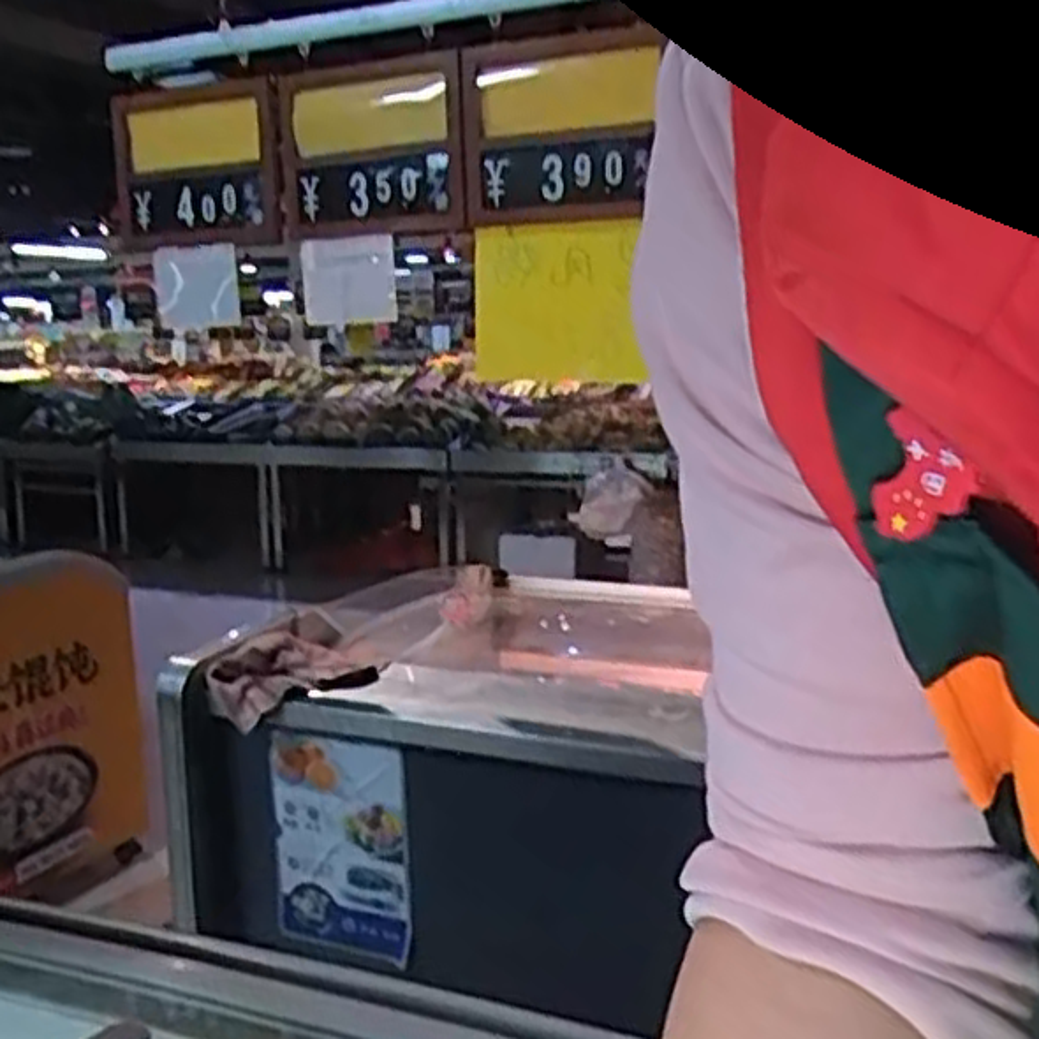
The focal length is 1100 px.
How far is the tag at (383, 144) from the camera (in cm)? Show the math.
Endpoints: (280, 144), (461, 144)
True size ≈ 23.0 cm
Apparent size = 461 - 280 = 181 px
Depth = focal length × true size / apparent size = 1100 × 23.0 / 181 = 139.8 cm
